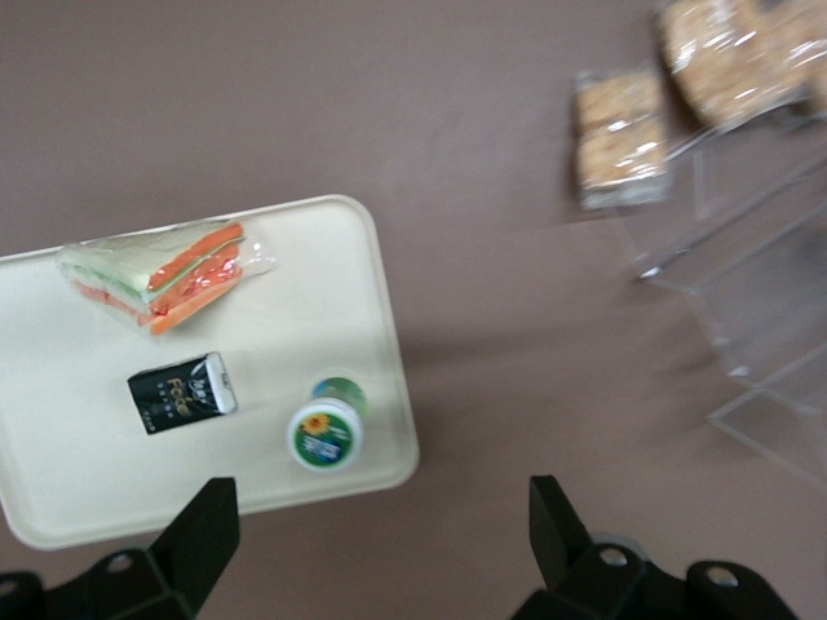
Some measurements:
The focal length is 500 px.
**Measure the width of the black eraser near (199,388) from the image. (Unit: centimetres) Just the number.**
5.2

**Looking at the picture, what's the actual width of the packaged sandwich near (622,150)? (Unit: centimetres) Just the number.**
6.5

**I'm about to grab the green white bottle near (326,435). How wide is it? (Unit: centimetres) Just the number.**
5.4

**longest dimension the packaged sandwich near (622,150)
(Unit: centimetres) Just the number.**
11.0

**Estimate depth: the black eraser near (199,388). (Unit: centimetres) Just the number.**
42.0

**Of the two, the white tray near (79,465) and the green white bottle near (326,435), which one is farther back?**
white tray

